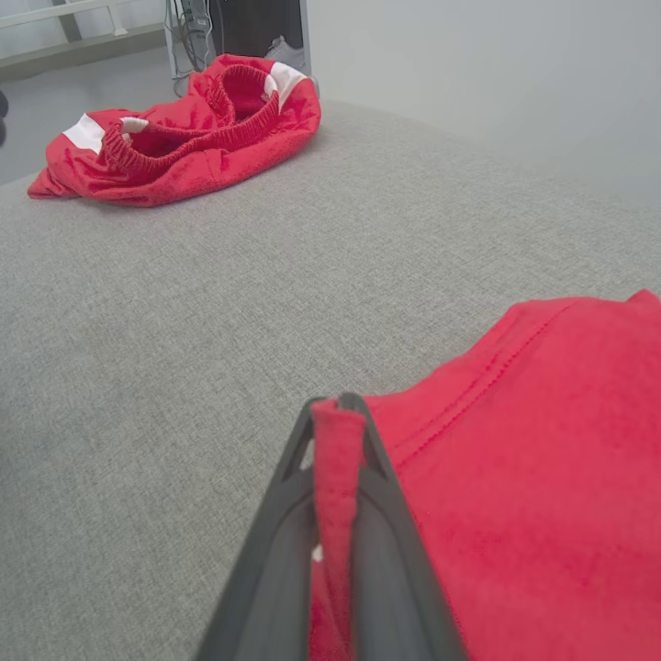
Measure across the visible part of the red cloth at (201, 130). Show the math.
Real size ≈ 23.7 cm
Edges: (49, 197), (312, 82)
Size in the image = √((312 − 49)² + (197 − 82)²) = 287 px
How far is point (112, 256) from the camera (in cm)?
28.4
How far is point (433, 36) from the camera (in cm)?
72.7
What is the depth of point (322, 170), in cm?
34.7
